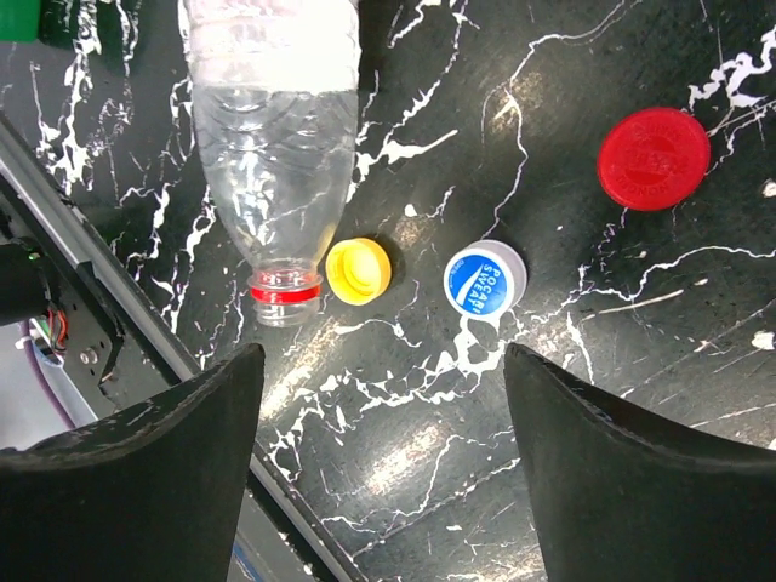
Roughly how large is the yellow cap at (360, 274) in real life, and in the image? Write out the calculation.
Actual size ~ 3.0 cm
Endpoints: (344, 241), (373, 299)
Size in pixels = sqrt((373 - 344)**2 + (299 - 241)**2) = 65 px
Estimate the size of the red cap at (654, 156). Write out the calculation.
Actual size ~ 3.1 cm
Endpoints: (654, 108), (654, 210)
Size in pixels = 210 - 108 = 102 px
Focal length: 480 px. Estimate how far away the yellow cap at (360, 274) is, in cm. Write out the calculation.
Distance = focal length * actual size / size in pixels = 480 * 3.0 / 65 = 22.2 cm
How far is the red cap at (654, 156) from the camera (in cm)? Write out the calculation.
Distance = focal length * actual size / size in pixels = 480 * 3.1 / 102 = 14.6 cm
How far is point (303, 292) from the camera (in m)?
0.206
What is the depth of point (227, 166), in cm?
18.3
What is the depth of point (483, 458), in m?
0.225
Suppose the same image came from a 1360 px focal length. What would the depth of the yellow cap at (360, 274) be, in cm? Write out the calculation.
Distance = focal length * actual size / size in pixels = 1360 * 3.0 / 65 = 62.8 cm
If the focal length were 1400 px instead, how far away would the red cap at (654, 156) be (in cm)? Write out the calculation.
Distance = focal length * actual size / size in pixels = 1400 * 3.1 / 102 = 42.5 cm
